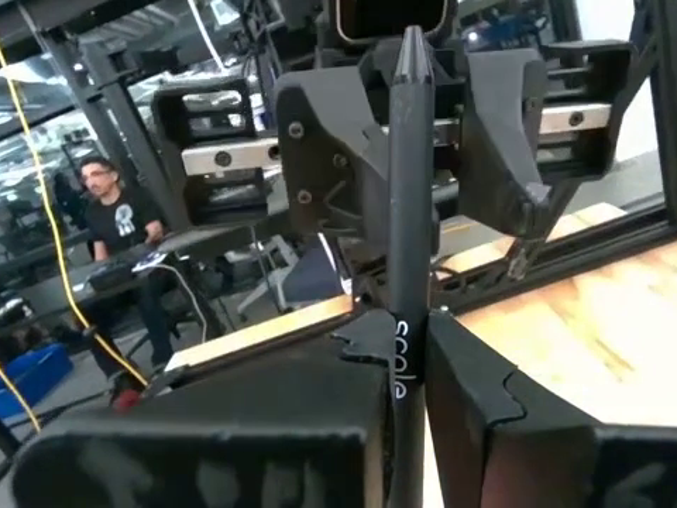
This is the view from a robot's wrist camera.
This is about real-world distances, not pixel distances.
The spot at pixel (436,23) lies at a distance from the spot at pixel (171,388) of about 60.9cm.
The spot at pixel (71,134) lies at a distance from the spot at pixel (464,246) of about 335.4cm.
The spot at pixel (608,287) lies at a distance from the spot at pixel (553,167) of about 37.9cm.
Along the camera's viewing axis, the spot at pixel (553,167) is 19.4cm out.
Between the spot at pixel (608,287) and the spot at pixel (436,23), the one closer to the camera is the spot at pixel (436,23).
The z-distance from the camera to the spot at pixel (71,134) is 325.6cm.
The image puts the spot at pixel (442,41) at a depth of 18.6cm.
From the camera's viewpoint, the farther of the spot at pixel (171,388) and the spot at pixel (464,246) is the spot at pixel (464,246).
